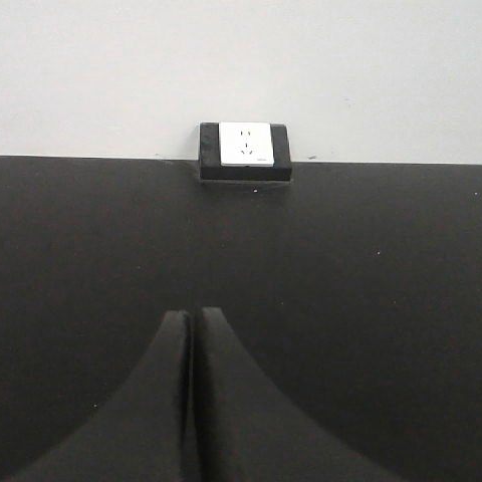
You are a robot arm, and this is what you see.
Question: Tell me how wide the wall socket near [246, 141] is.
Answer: 8.4 cm

